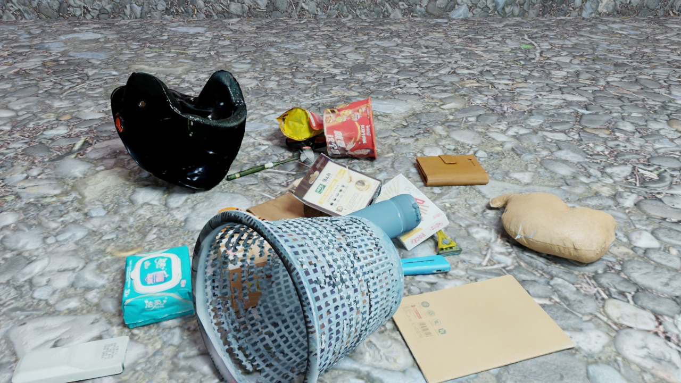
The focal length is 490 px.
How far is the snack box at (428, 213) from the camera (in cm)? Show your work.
Edges: (390, 179), (429, 237)
Real size ~ 12.3 cm
Size in the image = sqrt((429 - 390)**2 + (237 - 179)**2) = 70 px
Depth = focal length * real size / size in the image = 490 * 12.3 / 70 = 86.1 cm
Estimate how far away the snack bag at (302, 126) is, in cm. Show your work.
Edges: (276, 120), (323, 120)
Real size ~ 11.3 cm
Size in the image = 323 - 276 = 47 px
Depth = focal length * real size / size in the image = 490 * 11.3 / 47 = 117.8 cm
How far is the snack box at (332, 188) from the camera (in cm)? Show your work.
Edges: (295, 188), (380, 188)
Real size ~ 15.2 cm
Size in the image = 380 - 295 = 85 px
Depth = focal length * real size / size in the image = 490 * 15.2 / 85 = 87.6 cm
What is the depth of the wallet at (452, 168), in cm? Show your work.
Edges: (418, 171), (484, 170)
Real size ~ 14.0 cm
Size in the image = sqrt((484 - 418)**2 + (171 - 170)**2) = 66 px
Depth = focal length * real size / size in the image = 490 * 14.0 / 66 = 103.9 cm
